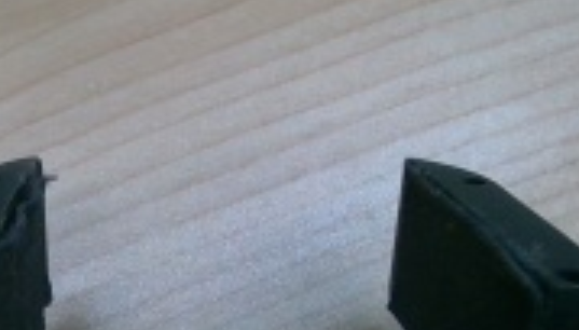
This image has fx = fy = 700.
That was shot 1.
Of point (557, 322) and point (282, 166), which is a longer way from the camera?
point (282, 166)
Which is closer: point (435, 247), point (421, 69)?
point (435, 247)
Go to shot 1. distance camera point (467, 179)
3.7 inches
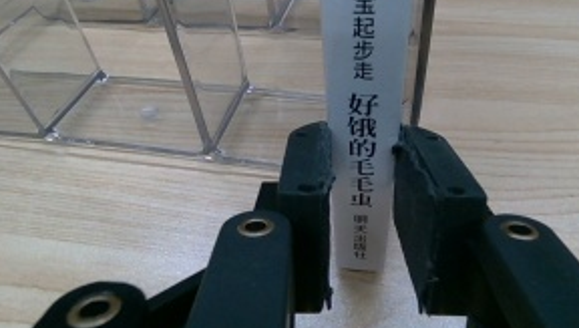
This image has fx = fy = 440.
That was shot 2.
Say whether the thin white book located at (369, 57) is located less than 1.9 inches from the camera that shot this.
nope
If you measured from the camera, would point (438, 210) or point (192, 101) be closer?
point (438, 210)
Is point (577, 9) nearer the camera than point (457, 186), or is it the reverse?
point (457, 186)
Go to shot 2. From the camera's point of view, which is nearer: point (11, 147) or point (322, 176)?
point (322, 176)
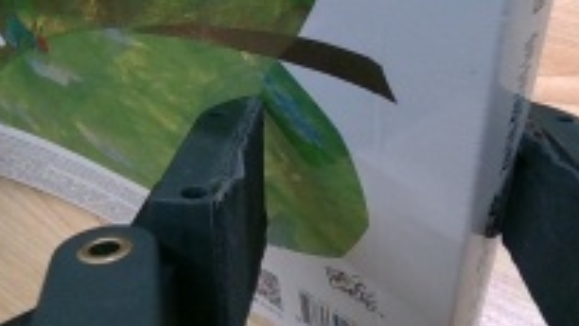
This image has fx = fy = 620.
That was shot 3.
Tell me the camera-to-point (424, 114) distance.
3.0 inches
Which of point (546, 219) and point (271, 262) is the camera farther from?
point (271, 262)
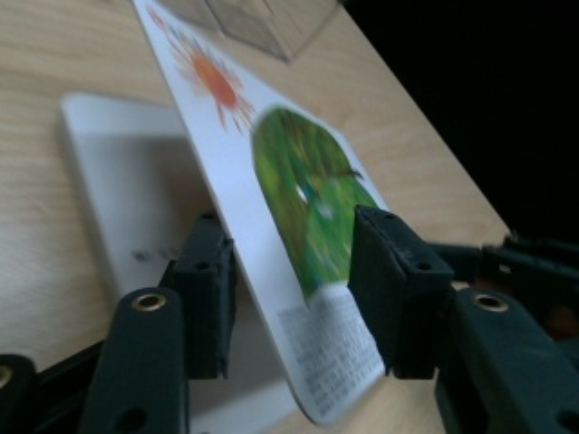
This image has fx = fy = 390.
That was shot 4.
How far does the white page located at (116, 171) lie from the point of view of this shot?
5.7 inches
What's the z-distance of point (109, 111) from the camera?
6.2 inches
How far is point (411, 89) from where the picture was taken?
25.3 inches
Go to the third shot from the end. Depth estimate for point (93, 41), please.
10.6 inches
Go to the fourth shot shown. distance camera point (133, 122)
6.5 inches
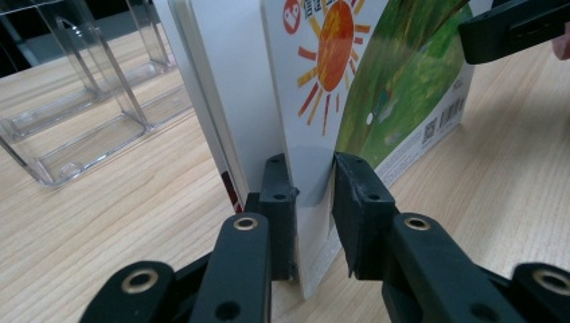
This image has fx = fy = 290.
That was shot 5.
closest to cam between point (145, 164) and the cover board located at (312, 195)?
the cover board located at (312, 195)
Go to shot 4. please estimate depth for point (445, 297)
3.0 inches
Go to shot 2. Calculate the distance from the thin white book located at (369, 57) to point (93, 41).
9.2 inches
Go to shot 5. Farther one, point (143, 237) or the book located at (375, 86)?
point (143, 237)
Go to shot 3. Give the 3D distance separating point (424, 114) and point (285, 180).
1.3 inches
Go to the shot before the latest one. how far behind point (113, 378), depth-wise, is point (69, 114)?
3.7 inches
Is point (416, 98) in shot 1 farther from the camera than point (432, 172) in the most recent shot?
nope
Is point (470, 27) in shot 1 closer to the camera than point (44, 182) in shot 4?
nope
